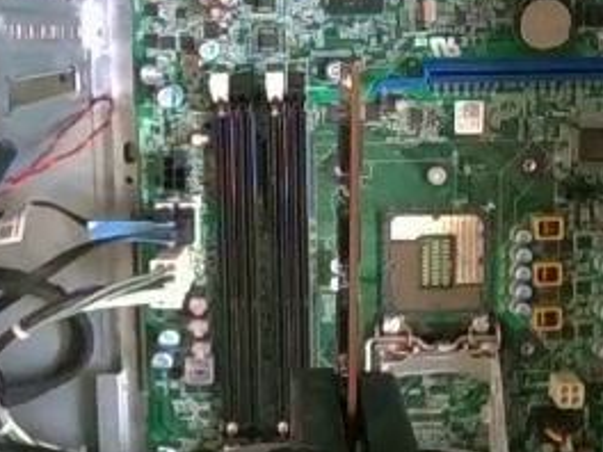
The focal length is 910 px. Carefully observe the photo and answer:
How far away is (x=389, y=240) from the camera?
1.201 feet

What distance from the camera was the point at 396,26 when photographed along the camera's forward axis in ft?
1.15

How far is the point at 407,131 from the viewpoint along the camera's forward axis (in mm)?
359

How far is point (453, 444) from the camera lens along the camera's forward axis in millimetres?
388

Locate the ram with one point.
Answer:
(346, 227)

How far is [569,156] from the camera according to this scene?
363mm

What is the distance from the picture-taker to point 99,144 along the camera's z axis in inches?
14.55

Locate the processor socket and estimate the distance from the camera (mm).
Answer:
(437,261), 370 mm

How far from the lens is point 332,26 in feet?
1.15

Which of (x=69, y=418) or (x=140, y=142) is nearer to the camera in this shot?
(x=140, y=142)

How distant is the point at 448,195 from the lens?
0.36 meters

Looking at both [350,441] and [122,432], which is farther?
[122,432]

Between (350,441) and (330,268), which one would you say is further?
(330,268)

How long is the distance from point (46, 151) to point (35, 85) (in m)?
0.08

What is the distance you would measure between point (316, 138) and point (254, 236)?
0.05m

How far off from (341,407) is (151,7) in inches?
9.35

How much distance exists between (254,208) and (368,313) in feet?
0.21

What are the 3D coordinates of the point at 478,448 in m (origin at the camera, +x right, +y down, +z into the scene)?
(0.073, 0.091, 0.388)

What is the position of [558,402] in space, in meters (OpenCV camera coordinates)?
(0.103, 0.070, 0.375)
